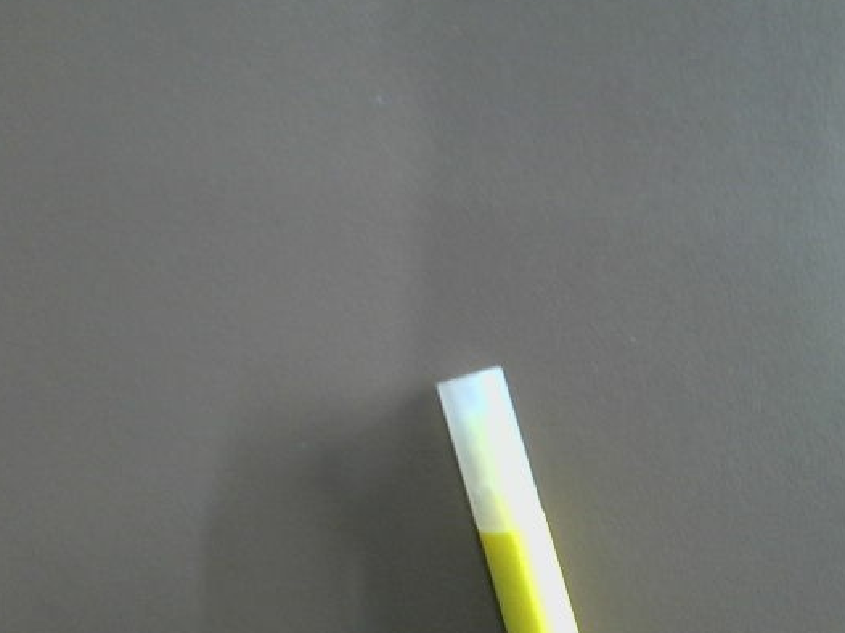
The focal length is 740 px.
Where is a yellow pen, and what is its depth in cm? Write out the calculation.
Position in the image: (529, 600)
Endpoints: (489, 581), (557, 561)
Size in the image = sqrt((557 - 489)**2 + (581 - 561)**2) = 71 px
Actual size ~ 1.6 cm
Distance = focal length * actual size / size in the image = 740 * 1.6 / 71 = 16.7 cm
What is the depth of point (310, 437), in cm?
17.6
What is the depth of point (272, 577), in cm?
17.6
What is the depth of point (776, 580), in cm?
17.7
